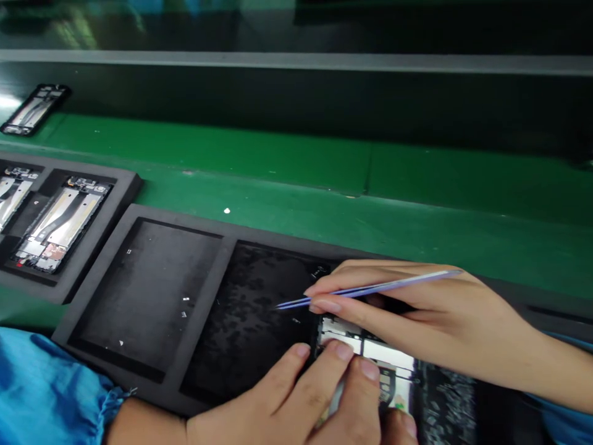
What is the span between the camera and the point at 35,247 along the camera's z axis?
124 millimetres

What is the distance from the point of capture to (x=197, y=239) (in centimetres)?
20.8

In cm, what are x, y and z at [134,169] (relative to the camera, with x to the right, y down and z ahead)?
(-20.7, -10.5, 21.6)

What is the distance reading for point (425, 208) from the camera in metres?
0.33

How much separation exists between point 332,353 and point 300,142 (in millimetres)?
334

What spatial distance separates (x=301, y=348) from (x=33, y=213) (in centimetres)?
36.8

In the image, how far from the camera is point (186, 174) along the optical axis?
0.800 feet

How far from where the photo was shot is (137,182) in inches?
7.77

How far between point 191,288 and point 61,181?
266mm

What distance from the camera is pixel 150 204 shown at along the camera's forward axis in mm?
208

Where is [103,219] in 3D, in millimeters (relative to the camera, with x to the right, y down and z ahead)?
(-199, -6, 155)

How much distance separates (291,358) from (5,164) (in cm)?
47.8

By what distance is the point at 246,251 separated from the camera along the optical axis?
0.739ft

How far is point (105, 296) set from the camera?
14.7cm

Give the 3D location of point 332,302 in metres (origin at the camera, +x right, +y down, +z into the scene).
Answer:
(0.022, 0.073, 0.169)

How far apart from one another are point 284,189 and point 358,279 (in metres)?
0.16

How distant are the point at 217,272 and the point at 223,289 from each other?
0.03 metres

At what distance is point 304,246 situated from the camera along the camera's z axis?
0.747ft
